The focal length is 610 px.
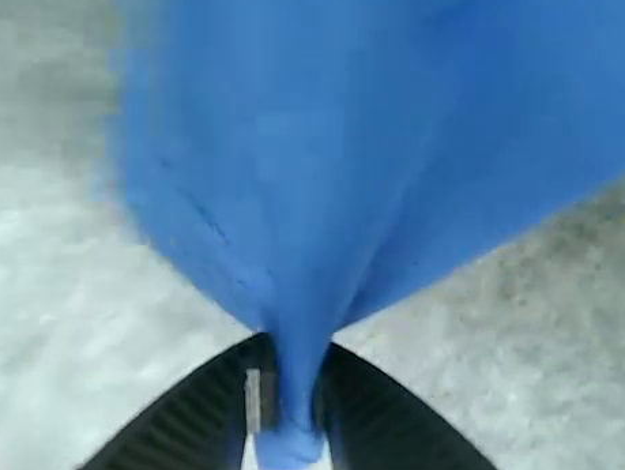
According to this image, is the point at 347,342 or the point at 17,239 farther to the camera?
the point at 347,342

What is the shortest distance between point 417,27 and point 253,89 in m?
0.03

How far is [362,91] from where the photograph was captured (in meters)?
0.11

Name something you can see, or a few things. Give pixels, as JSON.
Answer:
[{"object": "blue shirt", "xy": [432, 111]}]

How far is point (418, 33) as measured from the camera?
108mm

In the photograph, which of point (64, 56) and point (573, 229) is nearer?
point (64, 56)

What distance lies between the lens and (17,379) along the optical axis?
148mm

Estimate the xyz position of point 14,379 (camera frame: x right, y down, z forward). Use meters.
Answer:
(-0.071, 0.035, 0.148)

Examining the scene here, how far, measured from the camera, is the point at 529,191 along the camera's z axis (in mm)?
129

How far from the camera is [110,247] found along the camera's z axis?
0.13m

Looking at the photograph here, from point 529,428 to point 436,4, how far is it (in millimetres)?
124

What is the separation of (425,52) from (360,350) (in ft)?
0.25

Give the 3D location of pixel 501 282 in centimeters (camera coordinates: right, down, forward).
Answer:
(4.6, 1.2, 14.9)

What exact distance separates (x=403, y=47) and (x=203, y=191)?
0.152 ft

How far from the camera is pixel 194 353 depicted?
15.0 centimetres

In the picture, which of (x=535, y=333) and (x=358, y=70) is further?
(x=535, y=333)

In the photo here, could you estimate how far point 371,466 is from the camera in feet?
0.31

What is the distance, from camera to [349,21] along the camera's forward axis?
0.343 ft
